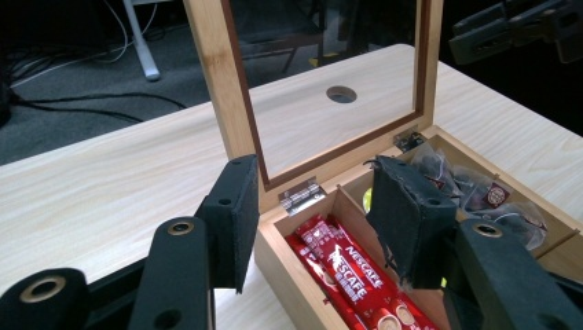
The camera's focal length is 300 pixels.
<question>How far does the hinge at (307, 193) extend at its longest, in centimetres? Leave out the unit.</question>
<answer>3.6</answer>
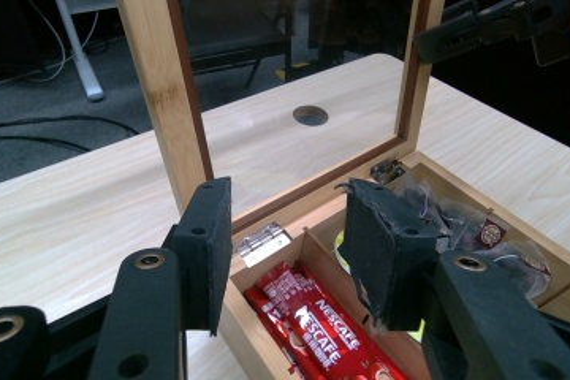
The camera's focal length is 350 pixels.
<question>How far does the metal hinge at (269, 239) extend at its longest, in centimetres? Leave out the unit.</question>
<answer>3.7</answer>
